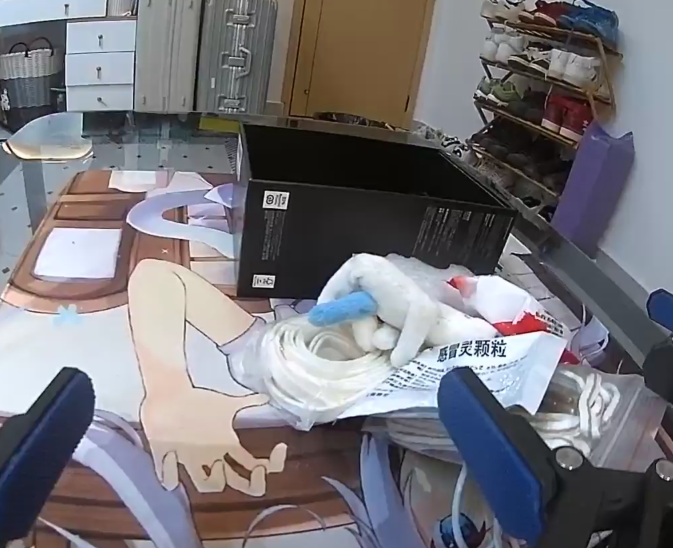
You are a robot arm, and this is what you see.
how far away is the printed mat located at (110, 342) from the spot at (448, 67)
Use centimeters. 265.3
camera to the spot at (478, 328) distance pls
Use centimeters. 17.6
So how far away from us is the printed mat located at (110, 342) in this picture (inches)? 7.2
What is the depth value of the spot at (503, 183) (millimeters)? 1863
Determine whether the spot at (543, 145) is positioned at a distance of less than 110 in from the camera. Yes
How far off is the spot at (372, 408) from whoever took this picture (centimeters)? 14.7
